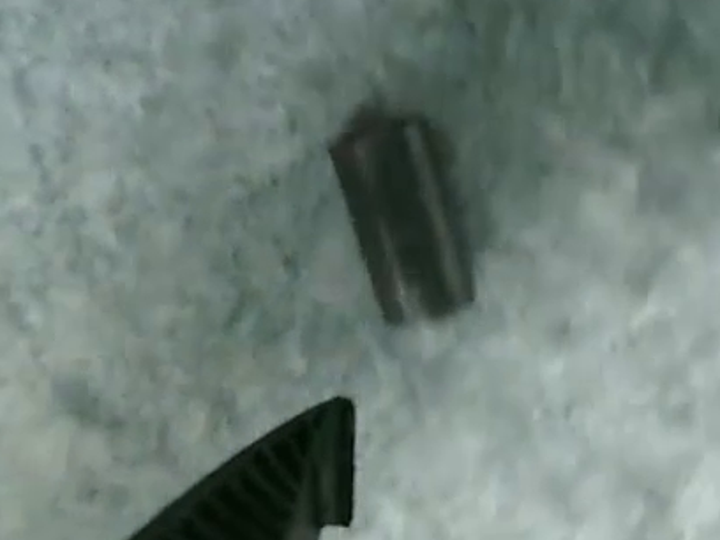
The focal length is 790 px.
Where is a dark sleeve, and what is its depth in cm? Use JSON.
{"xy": [405, 216], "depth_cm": 14.1}
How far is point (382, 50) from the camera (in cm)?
14.6
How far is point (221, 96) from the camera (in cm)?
14.5
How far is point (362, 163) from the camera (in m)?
0.138
